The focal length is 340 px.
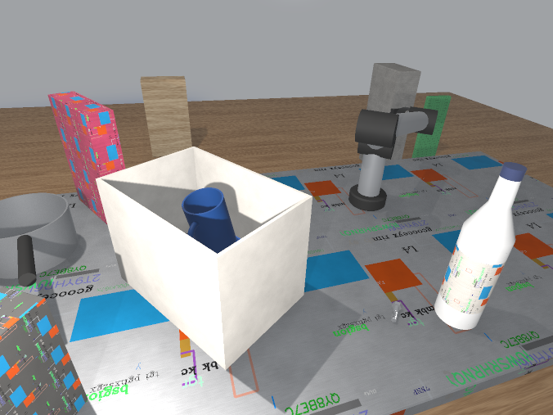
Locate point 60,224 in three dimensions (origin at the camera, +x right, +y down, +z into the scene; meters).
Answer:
(-0.430, 0.033, 0.709)

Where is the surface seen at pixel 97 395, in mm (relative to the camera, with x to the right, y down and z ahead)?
(-249, 262, 505)

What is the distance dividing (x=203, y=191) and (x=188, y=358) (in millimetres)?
272

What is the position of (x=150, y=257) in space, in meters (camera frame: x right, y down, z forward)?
(-0.199, 0.079, 0.559)

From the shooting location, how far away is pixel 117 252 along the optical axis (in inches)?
25.82

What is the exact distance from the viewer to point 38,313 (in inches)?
15.42

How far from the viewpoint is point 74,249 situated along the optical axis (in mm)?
766

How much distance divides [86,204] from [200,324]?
56.3 centimetres

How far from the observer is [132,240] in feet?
1.900

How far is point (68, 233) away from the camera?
2.419 ft

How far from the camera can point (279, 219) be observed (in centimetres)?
49.8

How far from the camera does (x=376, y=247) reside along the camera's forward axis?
0.794m

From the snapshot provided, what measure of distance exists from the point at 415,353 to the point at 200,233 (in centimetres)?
40.8

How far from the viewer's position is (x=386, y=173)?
1.125 meters

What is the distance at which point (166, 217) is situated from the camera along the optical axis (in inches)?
28.37

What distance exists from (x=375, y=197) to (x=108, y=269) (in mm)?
658

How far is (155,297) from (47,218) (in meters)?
0.394

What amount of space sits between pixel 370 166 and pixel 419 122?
226 millimetres
